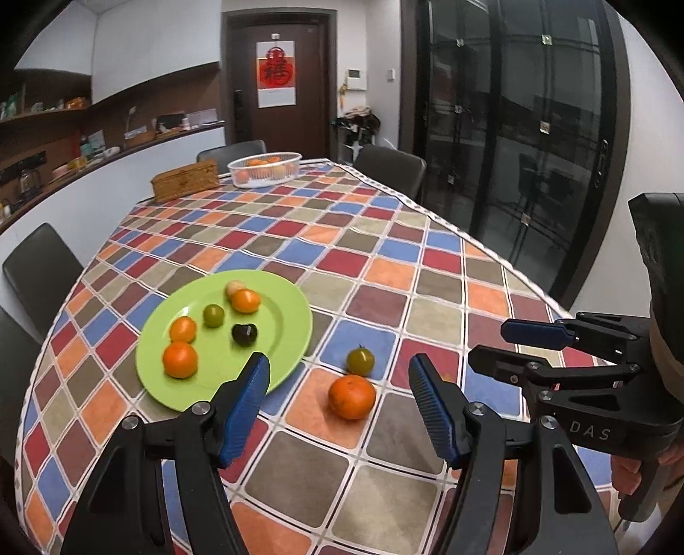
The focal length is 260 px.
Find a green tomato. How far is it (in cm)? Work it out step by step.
Pixel: (360, 360)
Edges: (346, 358), (374, 364)
Span in pixels = √((374 - 346)² + (364 - 358)²) = 29 px
Physical span ≈ 2.8 cm
Depth = focal length · physical span / span in pixels = 260 · 2.8 / 29 = 25.1 cm
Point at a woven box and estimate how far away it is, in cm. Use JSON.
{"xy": [184, 180], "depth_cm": 75.2}
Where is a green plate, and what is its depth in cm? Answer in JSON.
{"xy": [282, 337], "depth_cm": 27.5}
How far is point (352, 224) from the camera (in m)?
0.526
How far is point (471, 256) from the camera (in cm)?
43.3
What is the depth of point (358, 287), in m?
0.362
